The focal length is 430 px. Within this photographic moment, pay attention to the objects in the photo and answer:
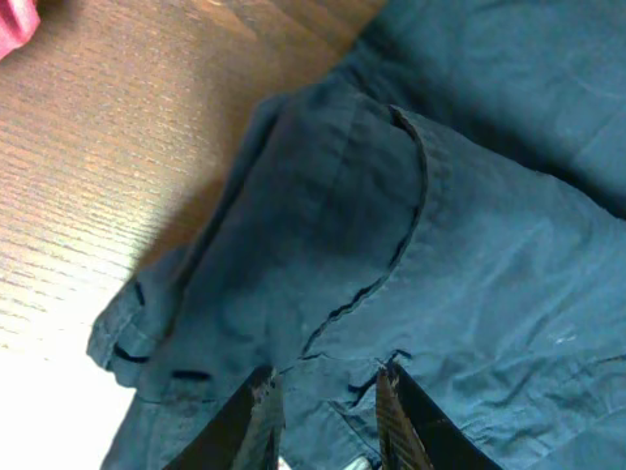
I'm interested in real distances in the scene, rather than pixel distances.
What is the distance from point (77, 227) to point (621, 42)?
0.32 meters

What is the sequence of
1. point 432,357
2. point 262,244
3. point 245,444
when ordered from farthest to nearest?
point 432,357, point 262,244, point 245,444

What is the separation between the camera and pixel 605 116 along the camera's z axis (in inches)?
9.82

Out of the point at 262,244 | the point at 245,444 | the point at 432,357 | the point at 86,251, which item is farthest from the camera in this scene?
the point at 432,357

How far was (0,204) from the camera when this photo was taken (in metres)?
0.19

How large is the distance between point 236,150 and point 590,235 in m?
0.19

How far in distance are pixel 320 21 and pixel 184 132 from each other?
0.09 metres

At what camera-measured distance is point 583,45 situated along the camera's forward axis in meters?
0.24

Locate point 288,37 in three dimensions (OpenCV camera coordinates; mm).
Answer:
(-12, -99, 213)

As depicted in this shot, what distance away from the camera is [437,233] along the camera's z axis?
7.75 inches

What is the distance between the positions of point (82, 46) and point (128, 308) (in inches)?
4.70

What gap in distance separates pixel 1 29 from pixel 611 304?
0.32 metres

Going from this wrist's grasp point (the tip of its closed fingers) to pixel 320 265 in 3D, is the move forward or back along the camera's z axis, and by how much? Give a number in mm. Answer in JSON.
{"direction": "forward", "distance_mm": 89}

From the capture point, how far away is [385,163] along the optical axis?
19.3cm

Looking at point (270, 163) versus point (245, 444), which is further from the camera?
point (270, 163)

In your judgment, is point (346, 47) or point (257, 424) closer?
point (257, 424)

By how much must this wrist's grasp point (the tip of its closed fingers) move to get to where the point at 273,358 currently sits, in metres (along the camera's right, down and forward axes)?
(-0.020, 0.020, 0.091)

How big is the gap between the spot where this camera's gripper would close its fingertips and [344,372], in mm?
130

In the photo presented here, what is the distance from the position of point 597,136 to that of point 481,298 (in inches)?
5.15

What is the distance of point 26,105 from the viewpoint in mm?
191

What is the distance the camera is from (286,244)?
0.18 metres

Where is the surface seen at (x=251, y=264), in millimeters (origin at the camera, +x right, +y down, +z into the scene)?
(-26, 12, 177)

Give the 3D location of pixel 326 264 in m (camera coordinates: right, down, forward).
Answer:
(0.006, 0.013, 0.185)

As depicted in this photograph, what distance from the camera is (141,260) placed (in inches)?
8.23

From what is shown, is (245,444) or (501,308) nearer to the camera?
(245,444)

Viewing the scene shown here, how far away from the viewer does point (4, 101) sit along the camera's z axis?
189mm

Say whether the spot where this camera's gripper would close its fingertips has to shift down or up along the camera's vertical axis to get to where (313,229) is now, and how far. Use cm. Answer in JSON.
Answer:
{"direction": "up", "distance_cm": 3.7}
